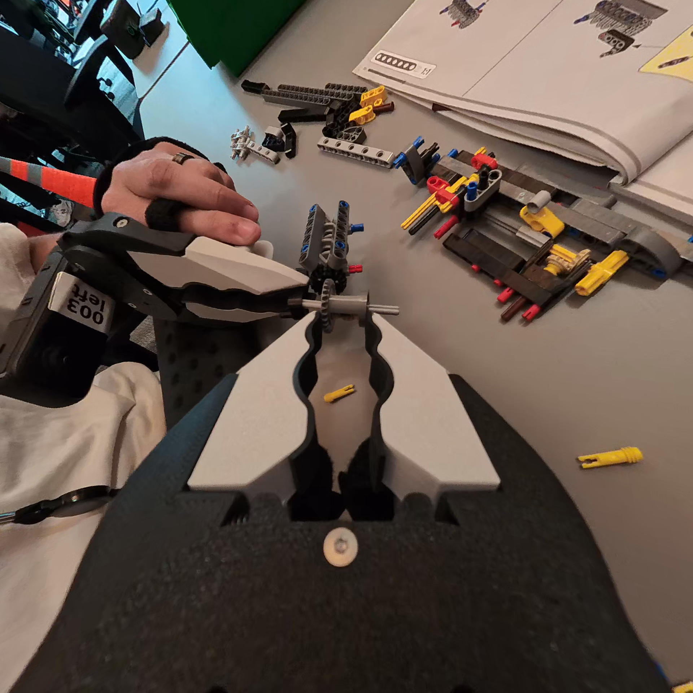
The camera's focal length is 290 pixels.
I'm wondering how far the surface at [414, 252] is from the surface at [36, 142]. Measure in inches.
146.3 inches
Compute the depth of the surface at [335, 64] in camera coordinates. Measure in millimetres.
294 millimetres
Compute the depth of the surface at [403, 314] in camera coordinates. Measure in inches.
7.4 inches
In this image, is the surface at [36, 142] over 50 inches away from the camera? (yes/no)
Yes
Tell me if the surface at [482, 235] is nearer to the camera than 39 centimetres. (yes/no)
Yes
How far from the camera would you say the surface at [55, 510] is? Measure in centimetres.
20.5 centimetres
